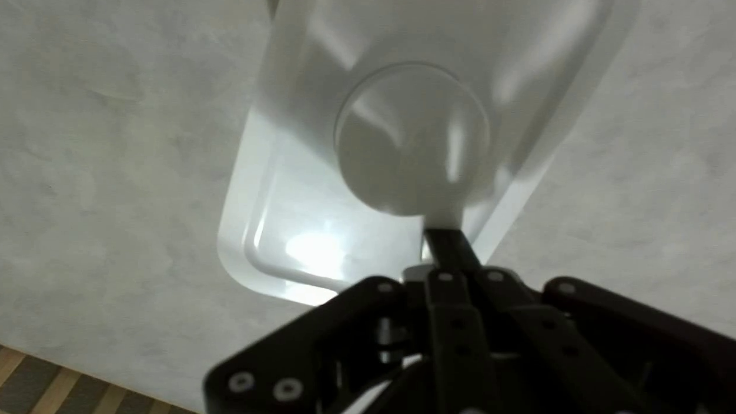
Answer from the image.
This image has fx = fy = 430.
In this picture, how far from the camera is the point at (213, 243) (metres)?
That's 0.398 m.

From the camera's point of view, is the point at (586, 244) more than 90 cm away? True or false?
False.

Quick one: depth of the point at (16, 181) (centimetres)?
Roughly 35.4 cm.

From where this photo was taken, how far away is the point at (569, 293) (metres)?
I'd estimate 0.117 m.

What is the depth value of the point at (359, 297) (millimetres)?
About 115 mm.

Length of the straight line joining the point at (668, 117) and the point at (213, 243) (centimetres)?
It's about 39.6 cm.

